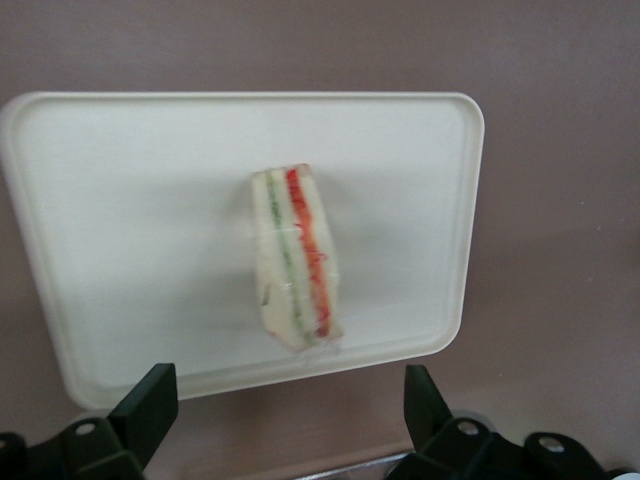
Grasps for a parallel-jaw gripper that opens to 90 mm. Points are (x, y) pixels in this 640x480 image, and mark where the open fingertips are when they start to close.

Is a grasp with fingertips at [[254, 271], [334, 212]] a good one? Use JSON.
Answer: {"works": false, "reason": "slips"}

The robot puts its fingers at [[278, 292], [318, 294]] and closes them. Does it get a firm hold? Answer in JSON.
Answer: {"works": false, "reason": "too_narrow"}

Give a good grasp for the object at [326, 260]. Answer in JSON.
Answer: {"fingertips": [[248, 268], [343, 255]]}

